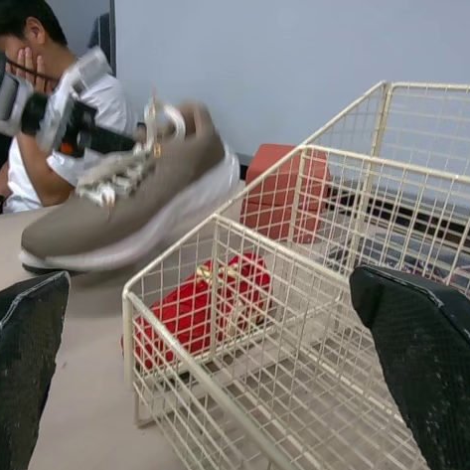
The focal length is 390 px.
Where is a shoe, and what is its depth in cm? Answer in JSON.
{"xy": [147, 193], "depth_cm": 35.8}
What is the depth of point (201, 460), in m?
0.234
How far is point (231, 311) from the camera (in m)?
0.281
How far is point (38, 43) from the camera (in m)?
0.901
